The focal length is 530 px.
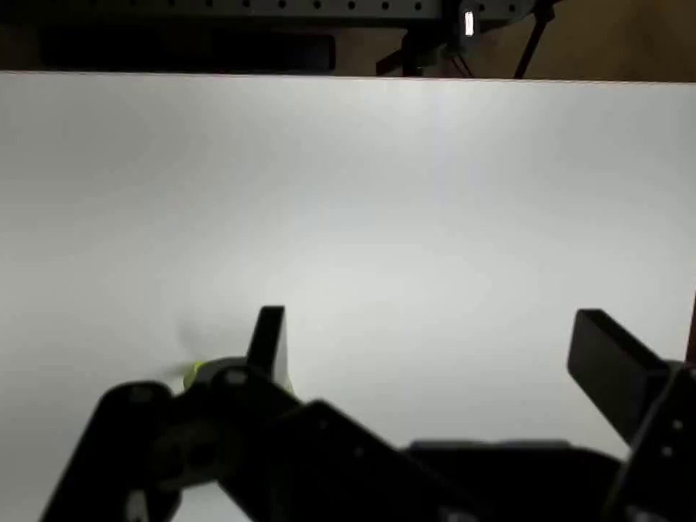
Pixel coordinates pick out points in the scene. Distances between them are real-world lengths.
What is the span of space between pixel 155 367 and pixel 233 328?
86 millimetres

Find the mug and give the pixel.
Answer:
(192, 373)

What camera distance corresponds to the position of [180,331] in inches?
20.64

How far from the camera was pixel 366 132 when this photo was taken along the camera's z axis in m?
0.52

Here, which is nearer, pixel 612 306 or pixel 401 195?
pixel 401 195

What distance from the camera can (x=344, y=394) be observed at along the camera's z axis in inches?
22.95

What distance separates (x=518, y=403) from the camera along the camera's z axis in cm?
63.9

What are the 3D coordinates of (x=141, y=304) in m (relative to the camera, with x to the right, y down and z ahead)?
(-0.200, 0.042, 0.509)

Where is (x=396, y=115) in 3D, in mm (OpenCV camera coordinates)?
(47, -142, 522)

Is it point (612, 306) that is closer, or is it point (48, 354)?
point (48, 354)

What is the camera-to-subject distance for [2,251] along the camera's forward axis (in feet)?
1.54

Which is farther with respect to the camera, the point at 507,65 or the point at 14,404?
the point at 507,65

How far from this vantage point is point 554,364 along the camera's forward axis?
2.090 feet

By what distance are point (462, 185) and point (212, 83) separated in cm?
26.5

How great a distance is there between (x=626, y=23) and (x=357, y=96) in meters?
1.44

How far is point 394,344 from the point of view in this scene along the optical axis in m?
0.58

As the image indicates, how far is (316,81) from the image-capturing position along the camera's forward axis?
0.50 metres

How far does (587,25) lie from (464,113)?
127.9cm
